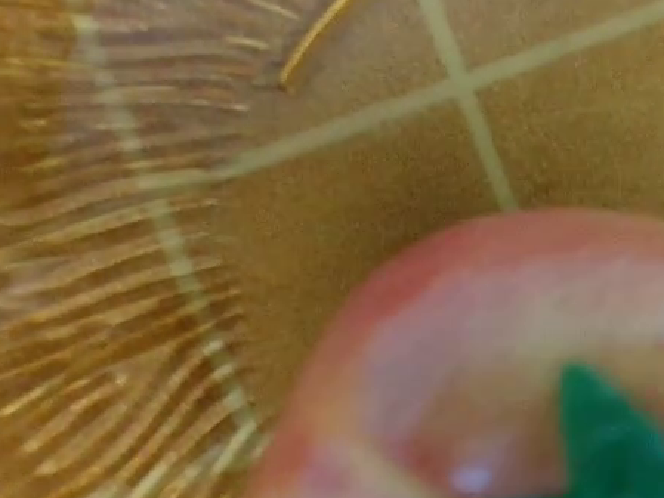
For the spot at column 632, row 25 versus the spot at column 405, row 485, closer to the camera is the spot at column 405, row 485.
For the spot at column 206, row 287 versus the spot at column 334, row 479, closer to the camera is the spot at column 334, row 479.
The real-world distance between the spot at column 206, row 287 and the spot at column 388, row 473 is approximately 3 inches.
